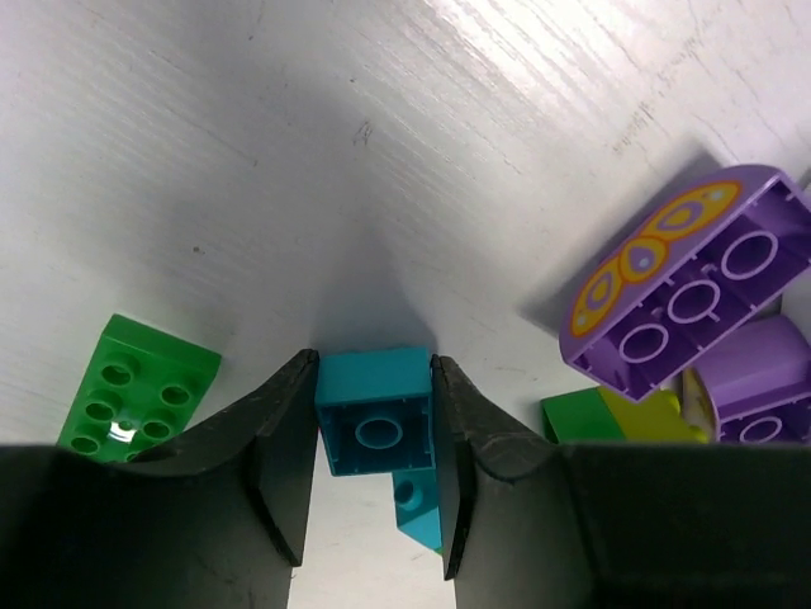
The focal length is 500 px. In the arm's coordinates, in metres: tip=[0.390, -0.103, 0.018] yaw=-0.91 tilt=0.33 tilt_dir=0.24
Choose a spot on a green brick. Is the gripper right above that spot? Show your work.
Green brick: at (147, 379)
Spot straight below the gripper: (378, 365)
Error right in the picture ≈ -0.065 m
Error up in the picture ≈ 0.004 m
Picture right, in the arm's axes = (cos(yaw), sin(yaw)) = (cos(-0.91), sin(-0.91)) = (0.614, -0.790)
Picture up, in the arm's axes = (-sin(yaw), cos(yaw)) = (0.790, 0.614)
Move = error right × picture right + error up × picture up = -0.065 × (0.614, -0.790) + 0.004 × (0.790, 0.614) = (-0.037, 0.054) m
Goal = tip + move = (0.390, -0.103) + (-0.037, 0.054) = (0.353, -0.049) m
Length of the move = √((-0.037)² + 0.054²) = 0.065 m
Lined up (within 0.02 m)? 0.065 ≥ 0.02, so no
